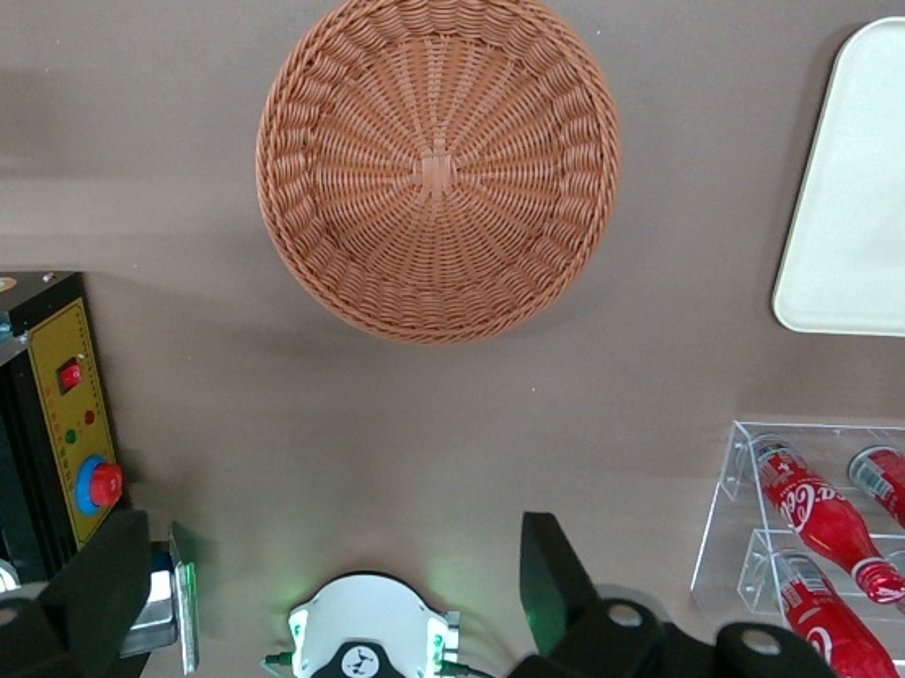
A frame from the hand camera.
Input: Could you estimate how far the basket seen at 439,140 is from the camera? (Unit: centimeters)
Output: approx. 54.2 cm
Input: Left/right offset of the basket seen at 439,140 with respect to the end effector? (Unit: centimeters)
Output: right: 5.9 cm
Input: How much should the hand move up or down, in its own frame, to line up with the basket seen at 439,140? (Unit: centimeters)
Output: up: 14.0 cm
